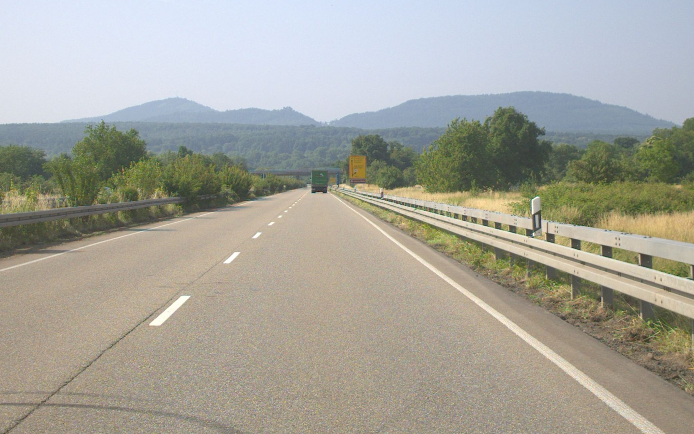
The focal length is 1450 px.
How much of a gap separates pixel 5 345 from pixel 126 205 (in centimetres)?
3763

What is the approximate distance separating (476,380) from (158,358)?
284cm

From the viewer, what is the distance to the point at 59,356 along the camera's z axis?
1247 centimetres

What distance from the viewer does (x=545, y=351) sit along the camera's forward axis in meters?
13.0

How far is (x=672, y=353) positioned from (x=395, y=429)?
4.93 metres

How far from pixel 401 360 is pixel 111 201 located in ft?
122

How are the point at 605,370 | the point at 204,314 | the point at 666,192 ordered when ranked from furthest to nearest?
the point at 666,192, the point at 204,314, the point at 605,370

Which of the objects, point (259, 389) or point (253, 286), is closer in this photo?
point (259, 389)

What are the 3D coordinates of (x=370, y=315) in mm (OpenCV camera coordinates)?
(261, 1101, 16376)

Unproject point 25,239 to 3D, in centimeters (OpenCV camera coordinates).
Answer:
(-752, 53, 3373)

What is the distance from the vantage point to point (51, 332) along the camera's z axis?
1437 cm

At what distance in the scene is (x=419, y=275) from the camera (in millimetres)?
23318

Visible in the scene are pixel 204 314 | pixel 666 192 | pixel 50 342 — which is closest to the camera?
pixel 50 342

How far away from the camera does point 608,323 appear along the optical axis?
16.4m

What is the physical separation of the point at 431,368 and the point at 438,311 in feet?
16.6

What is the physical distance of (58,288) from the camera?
2018 cm

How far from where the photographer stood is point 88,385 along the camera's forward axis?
35.2 ft

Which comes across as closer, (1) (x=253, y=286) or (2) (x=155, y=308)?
(2) (x=155, y=308)

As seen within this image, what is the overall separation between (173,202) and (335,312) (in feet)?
162

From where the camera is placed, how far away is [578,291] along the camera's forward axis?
19037mm

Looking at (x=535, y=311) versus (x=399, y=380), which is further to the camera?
(x=535, y=311)

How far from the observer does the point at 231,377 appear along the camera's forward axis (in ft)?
36.9

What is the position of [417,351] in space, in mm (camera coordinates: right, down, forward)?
(628, 1185, 12907)
